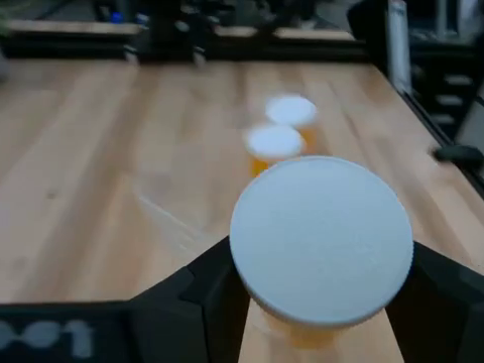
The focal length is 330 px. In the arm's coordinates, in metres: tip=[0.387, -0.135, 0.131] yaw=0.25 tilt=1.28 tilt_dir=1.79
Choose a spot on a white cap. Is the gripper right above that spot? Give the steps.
White cap: at (323, 246)
Spot straight below the gripper: (317, 241)
Offset right in the image: about -0.003 m
Offset up in the image: about -0.022 m
Image right, in the arm's axes = (cos(yaw), sin(yaw)) = (cos(0.25), sin(0.25)) = (0.969, 0.247)
Image up, in the arm's axes = (-sin(yaw), cos(yaw)) = (-0.247, 0.969)
Move = offset right * image right + offset up * image up = -0.003 * (0.969, 0.247) + (-0.022) * (-0.247, 0.969) = (0.003, -0.022) m
Target = tip + move = (0.387, -0.135) + (0.003, -0.022) = (0.390, -0.157) m
Distance to move = sqrt(0.003^2 + (-0.022)^2) = 0.022 m
Lined up (within 0.02 m)? 0.022 >= 0.02, so no
